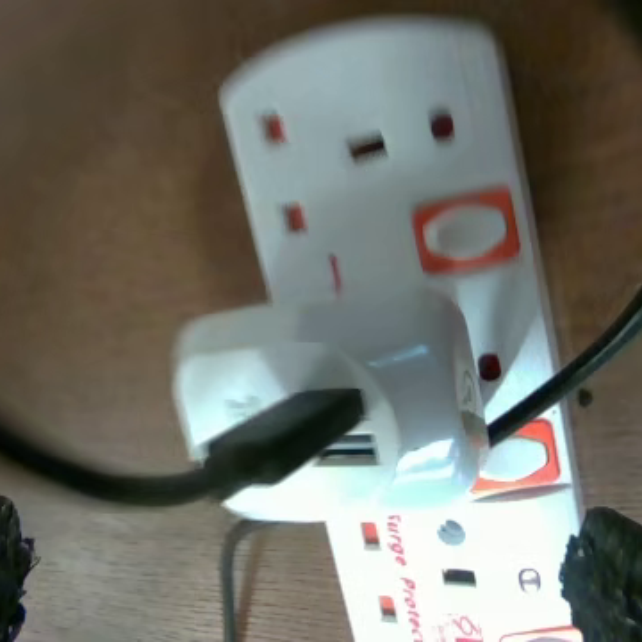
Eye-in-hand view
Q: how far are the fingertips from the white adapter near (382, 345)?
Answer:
3.6 centimetres
